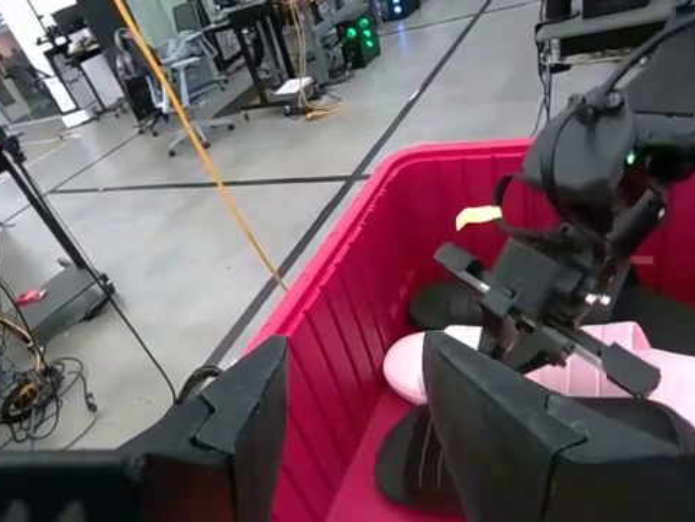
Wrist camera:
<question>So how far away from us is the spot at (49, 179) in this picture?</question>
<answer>15 ft</answer>
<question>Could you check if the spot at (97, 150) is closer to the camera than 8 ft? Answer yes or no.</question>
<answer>No</answer>
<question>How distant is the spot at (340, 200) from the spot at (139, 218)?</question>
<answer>5 ft</answer>
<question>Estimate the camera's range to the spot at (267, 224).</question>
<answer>9 ft</answer>
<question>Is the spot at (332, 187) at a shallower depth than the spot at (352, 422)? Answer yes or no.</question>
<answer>No</answer>
